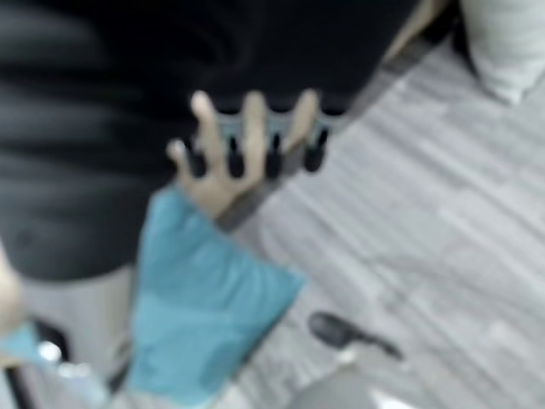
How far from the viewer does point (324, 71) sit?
7.7 cm

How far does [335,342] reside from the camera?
533mm

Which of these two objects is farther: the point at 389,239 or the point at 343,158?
the point at 343,158

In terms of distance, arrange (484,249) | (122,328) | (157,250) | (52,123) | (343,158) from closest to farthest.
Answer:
(52,123), (122,328), (157,250), (484,249), (343,158)

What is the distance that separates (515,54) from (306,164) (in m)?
0.761

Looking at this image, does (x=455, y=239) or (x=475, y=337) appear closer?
(x=475, y=337)

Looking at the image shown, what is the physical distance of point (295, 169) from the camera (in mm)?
740

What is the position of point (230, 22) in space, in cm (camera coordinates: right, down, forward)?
(-0.6, -4.0, 5.5)

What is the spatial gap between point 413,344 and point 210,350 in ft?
1.309

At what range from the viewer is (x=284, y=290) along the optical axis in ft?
1.768

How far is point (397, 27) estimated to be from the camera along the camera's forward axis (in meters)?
0.068

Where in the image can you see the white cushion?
(502, 43)

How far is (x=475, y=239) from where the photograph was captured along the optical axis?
1.903ft

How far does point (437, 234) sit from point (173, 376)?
0.610 m

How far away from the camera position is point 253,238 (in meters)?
0.707

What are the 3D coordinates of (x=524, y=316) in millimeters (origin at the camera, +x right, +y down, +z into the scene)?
(508, 190, 512)

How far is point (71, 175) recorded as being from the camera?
3.11 inches

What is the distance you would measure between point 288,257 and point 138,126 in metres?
0.616
